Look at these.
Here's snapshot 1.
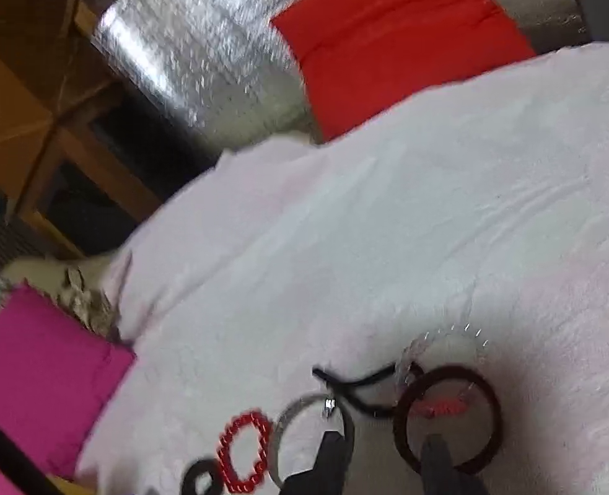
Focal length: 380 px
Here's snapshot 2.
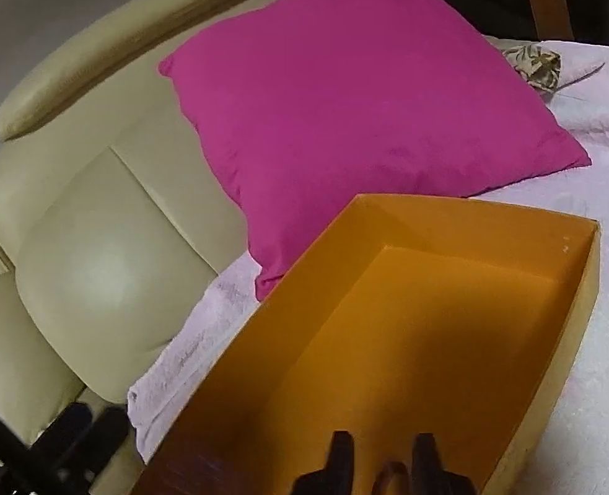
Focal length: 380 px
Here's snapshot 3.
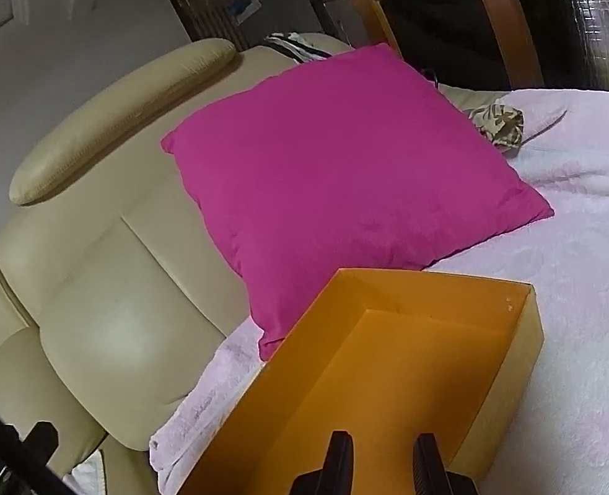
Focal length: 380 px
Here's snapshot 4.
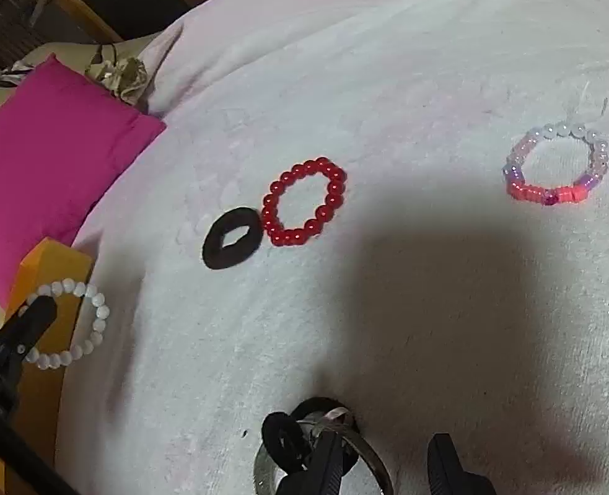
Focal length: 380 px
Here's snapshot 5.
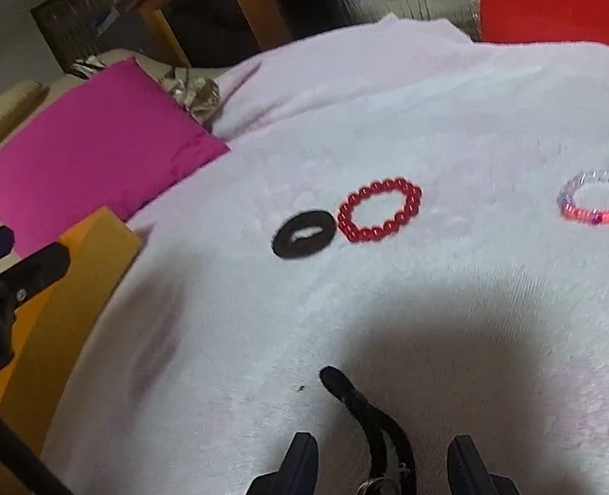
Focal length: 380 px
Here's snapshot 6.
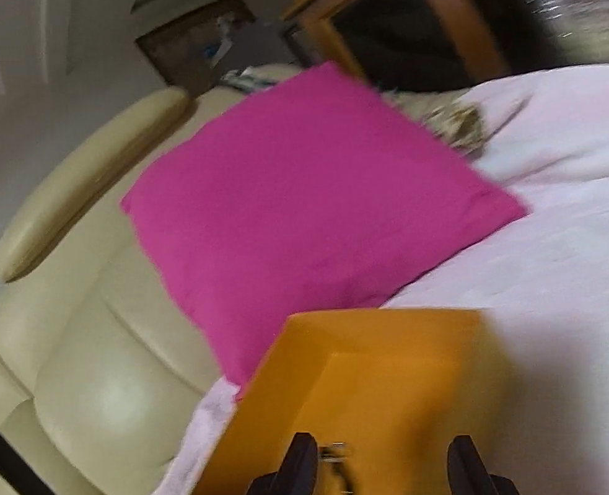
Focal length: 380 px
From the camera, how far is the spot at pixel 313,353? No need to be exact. about 14 in
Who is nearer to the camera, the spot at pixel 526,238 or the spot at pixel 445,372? the spot at pixel 445,372
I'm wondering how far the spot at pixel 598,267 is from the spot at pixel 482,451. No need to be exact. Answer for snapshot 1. about 4 in
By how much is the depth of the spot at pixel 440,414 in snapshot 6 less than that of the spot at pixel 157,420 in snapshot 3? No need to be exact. 9 in
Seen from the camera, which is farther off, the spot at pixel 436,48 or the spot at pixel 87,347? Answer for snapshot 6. the spot at pixel 436,48
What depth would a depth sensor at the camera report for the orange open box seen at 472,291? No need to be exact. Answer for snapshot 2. about 10 in
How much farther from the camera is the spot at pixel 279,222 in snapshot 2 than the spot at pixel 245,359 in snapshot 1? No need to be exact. 2 in
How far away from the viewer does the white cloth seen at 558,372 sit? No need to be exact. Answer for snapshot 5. about 5 in
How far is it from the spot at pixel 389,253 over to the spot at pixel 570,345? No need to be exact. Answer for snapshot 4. about 4 in
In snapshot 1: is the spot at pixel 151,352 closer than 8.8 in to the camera nope
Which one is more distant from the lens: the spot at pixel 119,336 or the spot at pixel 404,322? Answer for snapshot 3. the spot at pixel 119,336
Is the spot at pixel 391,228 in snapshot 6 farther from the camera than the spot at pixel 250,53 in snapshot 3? nope
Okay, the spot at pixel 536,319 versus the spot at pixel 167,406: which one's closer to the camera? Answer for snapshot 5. the spot at pixel 536,319
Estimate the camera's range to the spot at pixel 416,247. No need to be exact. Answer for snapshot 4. about 7 in
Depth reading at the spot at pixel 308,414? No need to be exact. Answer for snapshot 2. about 10 in
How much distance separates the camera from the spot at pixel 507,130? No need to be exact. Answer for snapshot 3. about 19 in
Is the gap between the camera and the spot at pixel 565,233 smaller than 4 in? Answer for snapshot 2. nope
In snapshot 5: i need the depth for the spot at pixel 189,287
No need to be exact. about 12 in
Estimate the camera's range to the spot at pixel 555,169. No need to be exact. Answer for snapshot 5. about 8 in
